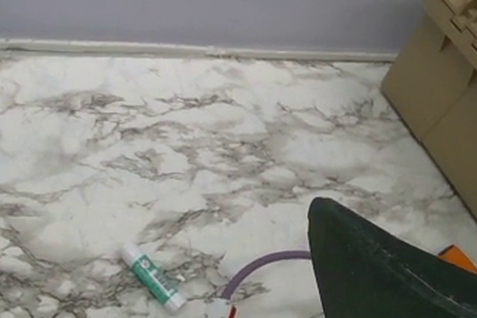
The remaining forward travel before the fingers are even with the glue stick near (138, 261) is 176 millimetres.
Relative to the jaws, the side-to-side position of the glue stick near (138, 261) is 20 millimetres to the left.
